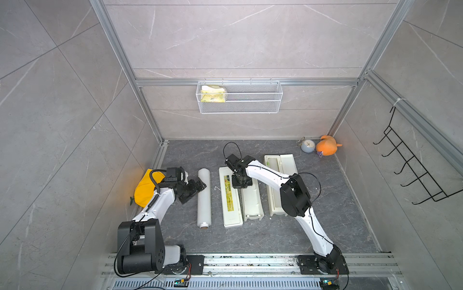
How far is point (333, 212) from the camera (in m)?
0.907
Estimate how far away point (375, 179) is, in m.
0.873
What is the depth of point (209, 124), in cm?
118.4
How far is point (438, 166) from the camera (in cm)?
60.0
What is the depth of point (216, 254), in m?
0.790
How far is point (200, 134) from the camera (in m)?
1.233
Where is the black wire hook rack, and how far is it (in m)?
(436, 193), 0.587 m
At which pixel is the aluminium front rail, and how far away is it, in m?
(216, 265), 0.763 m
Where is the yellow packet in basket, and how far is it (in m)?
(209, 93), 0.885 m
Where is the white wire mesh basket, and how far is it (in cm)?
(222, 97), 88.4 cm
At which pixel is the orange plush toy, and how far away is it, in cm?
(327, 144), 109.3 cm
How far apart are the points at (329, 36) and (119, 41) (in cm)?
94.5
